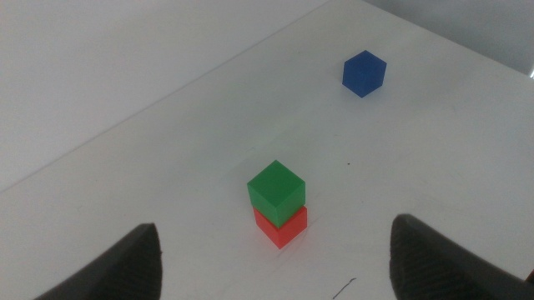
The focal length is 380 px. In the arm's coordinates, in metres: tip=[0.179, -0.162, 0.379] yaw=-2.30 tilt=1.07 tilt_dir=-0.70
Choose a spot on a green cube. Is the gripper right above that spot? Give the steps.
Green cube: at (277, 191)
Where the gripper would land: below the picture
Gap right in the picture ≈ -0.009 m
Gap up in the picture ≈ 0.200 m
Picture right, in the arm's axes = (cos(yaw), sin(yaw)) = (cos(-2.30), sin(-2.30)) = (-0.666, -0.746)
Picture up, in the arm's axes = (-sin(yaw), cos(yaw)) = (0.746, -0.666)
Move = gap right × picture right + gap up × picture up = -0.009 × (-0.666, -0.746) + 0.200 × (0.746, -0.666) = (0.155, -0.126) m
Goal = tip + move = (0.179, -0.162) + (0.155, -0.126) = (0.334, -0.288) m
Distance to move = √(0.155² + (-0.126)²) = 0.200 m
Lined up (within 0.02 m)? 0.200 ≥ 0.02, so no
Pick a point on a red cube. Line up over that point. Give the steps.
Red cube: at (282, 227)
Where the gripper would land: below the picture
Gap right in the picture ≈ -0.008 m
Gap up in the picture ≈ 0.185 m
Picture right, in the arm's axes = (cos(yaw), sin(yaw)) = (cos(-2.30), sin(-2.30)) = (-0.666, -0.746)
Picture up, in the arm's axes = (-sin(yaw), cos(yaw)) = (0.746, -0.666)
Move = gap right × picture right + gap up × picture up = -0.008 × (-0.666, -0.746) + 0.185 × (0.746, -0.666) = (0.143, -0.117) m
Goal = tip + move = (0.179, -0.162) + (0.143, -0.117) = (0.322, -0.279) m
Distance to move = √(0.143² + (-0.117)²) = 0.185 m
Lined up already (within 0.02 m)? 0.185 ≥ 0.02, so no
